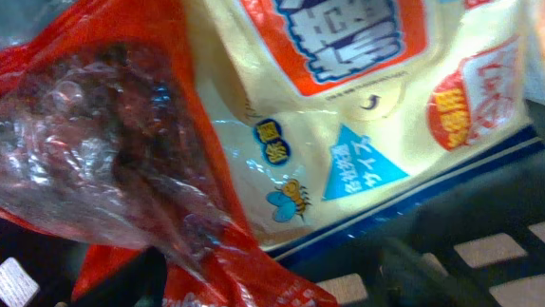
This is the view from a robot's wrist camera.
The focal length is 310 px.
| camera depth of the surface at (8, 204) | 3.6 inches. |
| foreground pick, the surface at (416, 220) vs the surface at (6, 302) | The surface at (6, 302). |
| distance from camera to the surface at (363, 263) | 6.0 inches. |
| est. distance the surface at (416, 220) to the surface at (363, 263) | 1.3 inches. |
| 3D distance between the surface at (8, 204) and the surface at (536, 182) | 8.6 inches. |
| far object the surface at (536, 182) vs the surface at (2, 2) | The surface at (536, 182). |
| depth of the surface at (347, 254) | 6.0 inches. |
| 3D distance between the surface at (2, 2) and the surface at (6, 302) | 4.3 inches. |
